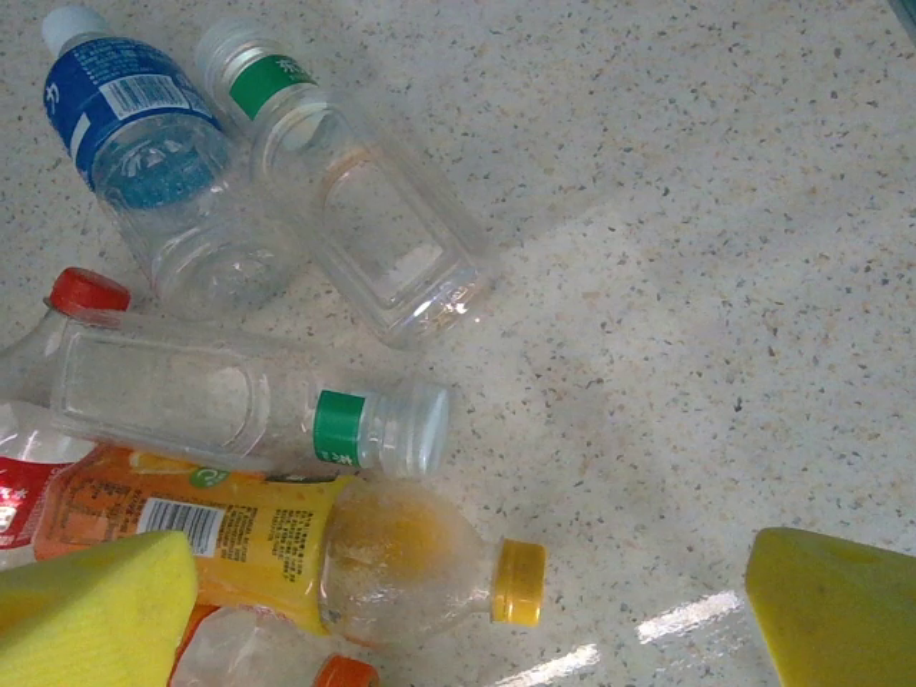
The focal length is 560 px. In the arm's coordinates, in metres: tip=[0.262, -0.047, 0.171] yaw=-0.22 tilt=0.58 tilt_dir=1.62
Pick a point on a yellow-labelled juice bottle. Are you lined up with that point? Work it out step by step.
Yellow-labelled juice bottle: pixel (374, 564)
Going straight down, the gripper lands at: (529, 460)
Gap right in the picture ~ -0.053 m
Gap up in the picture ~ -0.032 m
Picture right, in the arm's axes = (cos(yaw), sin(yaw)) = (cos(-0.22), sin(-0.22)) = (0.976, -0.218)
Picture up, in the arm's axes = (-sin(yaw), cos(yaw)) = (0.218, 0.976)
Move = gap right * picture right + gap up * picture up = -0.053 * (0.976, -0.218) + (-0.032) * (0.218, 0.976) = (-0.059, -0.020) m
Goal = tip + move = (0.262, -0.047) + (-0.059, -0.020) = (0.203, -0.067) m
Length of the move = sqrt((-0.059)**2 + (-0.020)**2) = 0.062 m
Lined up (within 0.02 m)? 0.062 >= 0.02, so no
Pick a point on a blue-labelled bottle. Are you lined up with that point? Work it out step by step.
Blue-labelled bottle: pixel (145, 142)
Going straight down, the gripper lands at: (529, 460)
Gap right in the picture ~ -0.149 m
Gap up in the picture ~ 0.135 m
Picture right, in the arm's axes = (cos(yaw), sin(yaw)) = (cos(-0.22), sin(-0.22)) = (0.976, -0.218)
Picture up, in the arm's axes = (-sin(yaw), cos(yaw)) = (0.218, 0.976)
Move = gap right * picture right + gap up * picture up = -0.149 * (0.976, -0.218) + 0.135 * (0.218, 0.976) = (-0.116, 0.164) m
Goal = tip + move = (0.262, -0.047) + (-0.116, 0.164) = (0.146, 0.117) m
Length of the move = sqrt((-0.116)**2 + 0.164**2) = 0.201 m
Lined up (within 0.02 m)? 0.201 >= 0.02, so no
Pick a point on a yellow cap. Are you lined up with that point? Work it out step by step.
Yellow cap: pixel (523, 561)
Going straight down, the gripper lands at: (529, 460)
Gap right in the picture ~ -0.001 m
Gap up in the picture ~ -0.034 m
Picture right, in the arm's axes = (cos(yaw), sin(yaw)) = (cos(-0.22), sin(-0.22)) = (0.976, -0.218)
Picture up, in the arm's axes = (-sin(yaw), cos(yaw)) = (0.218, 0.976)
Move = gap right * picture right + gap up * picture up = -0.001 * (0.976, -0.218) + (-0.034) * (0.218, 0.976) = (-0.008, -0.033) m
Goal = tip + move = (0.262, -0.047) + (-0.008, -0.033) = (0.254, -0.080) m
Length of the move = sqrt((-0.008)**2 + (-0.033)**2) = 0.034 m
Lined up (within 0.02 m)? 0.034 >= 0.02, so no
